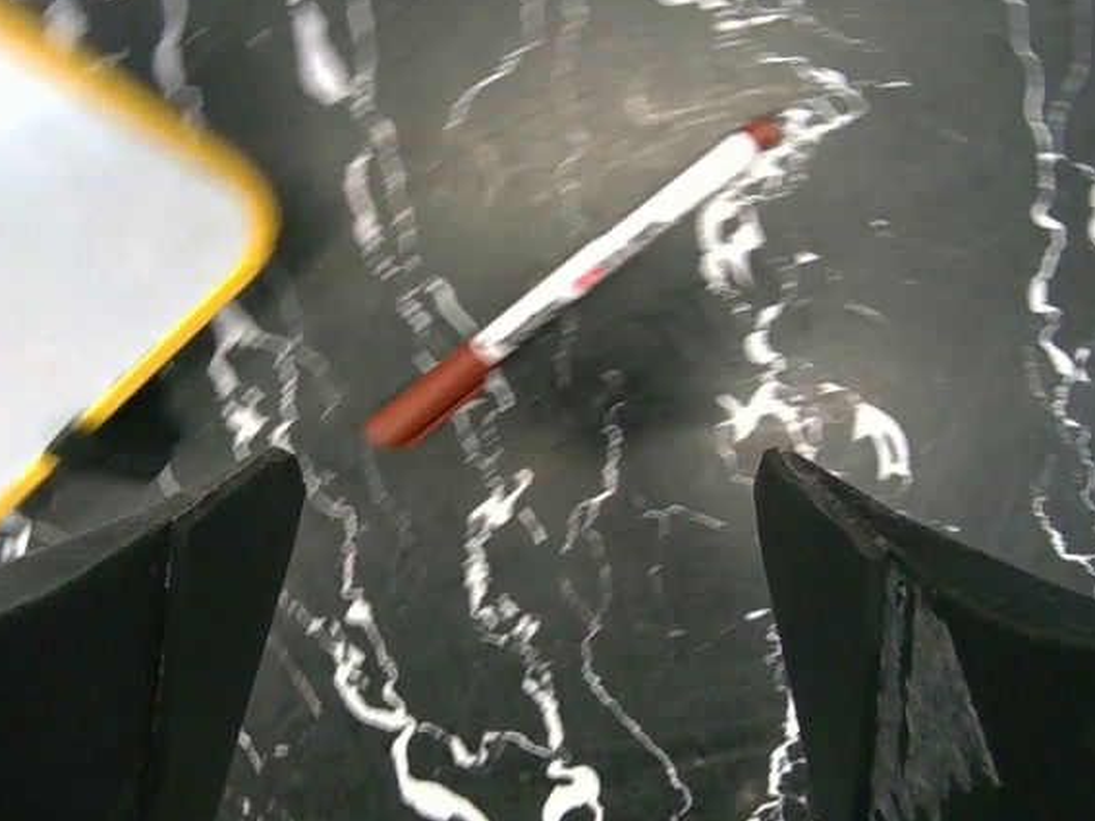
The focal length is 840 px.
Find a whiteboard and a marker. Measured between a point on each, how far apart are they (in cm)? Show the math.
Whiteboard: pixel (4, 234), depth ≈ 17.8 cm
Marker: pixel (437, 395), depth ≈ 24.1 cm
Gap across the image ≈ 9.1 cm
Depth gap = 24.1 - 17.8 = 6.3 cm
Straight-line distance = √(gap across the image² + depth gap²) = √(9.1² + 6.3²) = 11.1 cm
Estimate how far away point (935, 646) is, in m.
0.080
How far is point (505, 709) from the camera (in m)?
0.268
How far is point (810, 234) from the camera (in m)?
0.237
